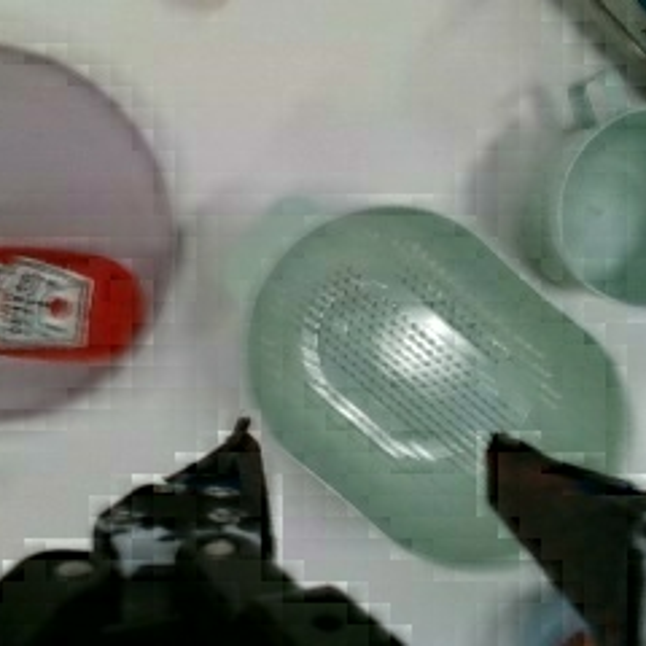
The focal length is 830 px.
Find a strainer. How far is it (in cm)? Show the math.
Location: (429, 378)
Endpoints: (333, 488), (519, 275)
Apparent size = √((519 - 333)² + (488 - 275)²) = 283 px
True size ≈ 17.6 cm
Depth = focal length × true size / apparent size = 830 × 17.6 / 283 = 51.6 cm
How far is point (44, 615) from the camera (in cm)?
9.3
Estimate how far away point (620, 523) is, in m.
0.128
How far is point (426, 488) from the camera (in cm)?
52.3
